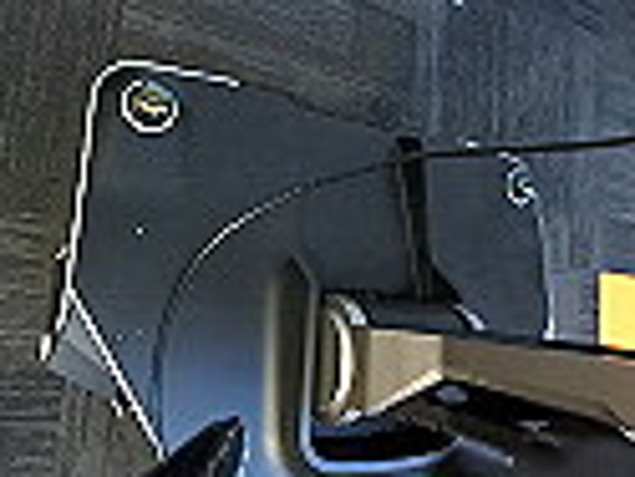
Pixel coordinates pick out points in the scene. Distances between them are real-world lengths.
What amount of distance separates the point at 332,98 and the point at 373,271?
1.458ft

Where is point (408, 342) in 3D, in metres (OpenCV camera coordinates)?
(0.072, 0.083, 0.361)

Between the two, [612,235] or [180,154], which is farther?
[612,235]

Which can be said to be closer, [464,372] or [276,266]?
[464,372]

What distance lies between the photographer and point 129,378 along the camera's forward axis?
1.292 feet

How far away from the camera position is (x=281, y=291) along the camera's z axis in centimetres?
47.2

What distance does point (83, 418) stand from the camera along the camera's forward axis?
641mm

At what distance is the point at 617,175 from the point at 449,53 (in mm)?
638

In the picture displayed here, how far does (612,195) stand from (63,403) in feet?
4.549

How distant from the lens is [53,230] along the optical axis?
2.110 feet

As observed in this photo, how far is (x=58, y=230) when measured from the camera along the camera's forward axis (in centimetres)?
64.5

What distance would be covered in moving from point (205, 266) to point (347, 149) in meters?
0.278

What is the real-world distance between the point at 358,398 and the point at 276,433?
9.8cm

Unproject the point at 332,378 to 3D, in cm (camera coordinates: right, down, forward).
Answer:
(1.4, 13.0, 42.1)

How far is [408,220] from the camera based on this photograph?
63.1 centimetres

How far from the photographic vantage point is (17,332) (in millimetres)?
610

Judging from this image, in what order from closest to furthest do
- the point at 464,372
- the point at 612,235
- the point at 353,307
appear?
the point at 464,372 < the point at 353,307 < the point at 612,235

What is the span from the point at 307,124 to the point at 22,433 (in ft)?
1.896

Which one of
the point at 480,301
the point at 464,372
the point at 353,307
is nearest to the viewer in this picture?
the point at 464,372

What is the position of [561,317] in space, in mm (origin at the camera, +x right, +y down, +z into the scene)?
(601, 195, 1141)

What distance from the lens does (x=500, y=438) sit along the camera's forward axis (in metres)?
0.293

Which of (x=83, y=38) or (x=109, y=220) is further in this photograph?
(x=83, y=38)

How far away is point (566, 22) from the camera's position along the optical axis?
1.258m
